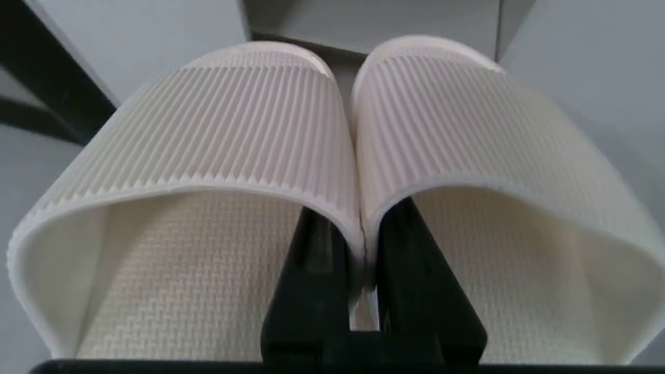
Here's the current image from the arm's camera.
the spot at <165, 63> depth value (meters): 0.424
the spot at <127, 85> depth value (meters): 0.475
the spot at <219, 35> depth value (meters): 0.374
